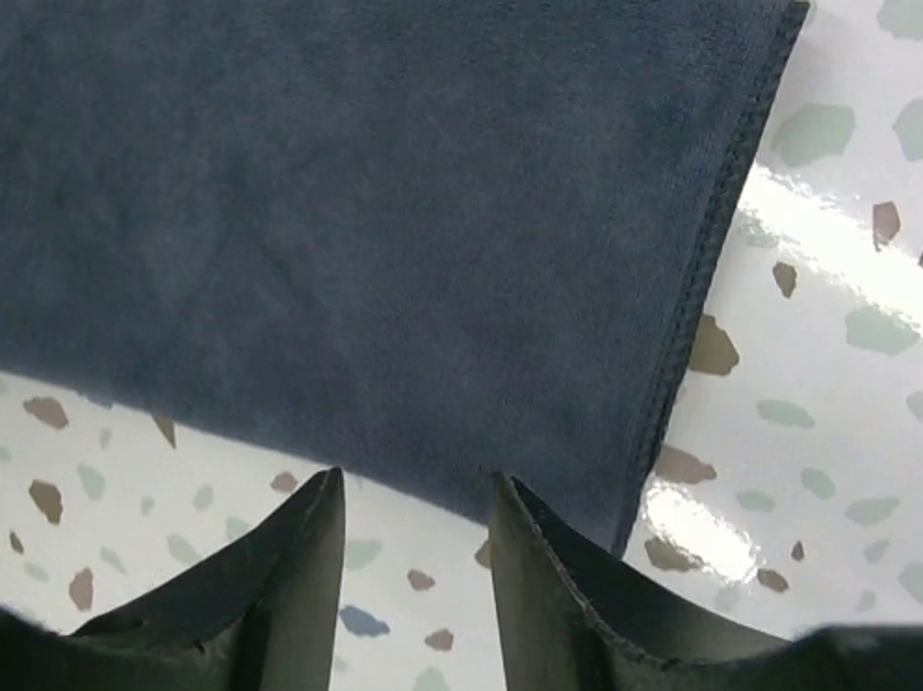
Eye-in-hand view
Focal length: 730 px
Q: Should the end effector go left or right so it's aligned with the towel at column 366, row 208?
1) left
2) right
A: 1)
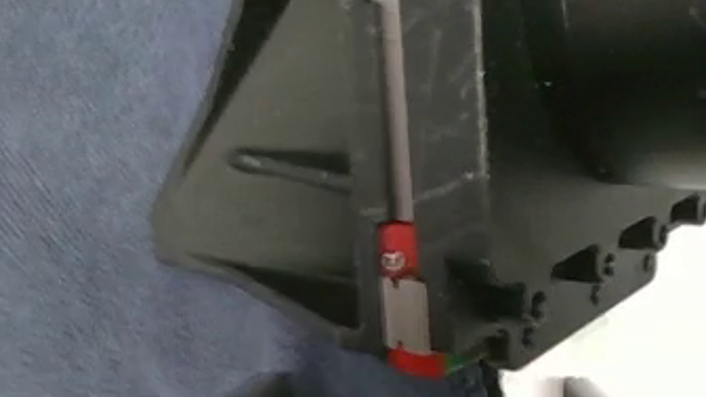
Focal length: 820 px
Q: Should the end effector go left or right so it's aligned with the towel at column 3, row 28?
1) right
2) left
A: 2)
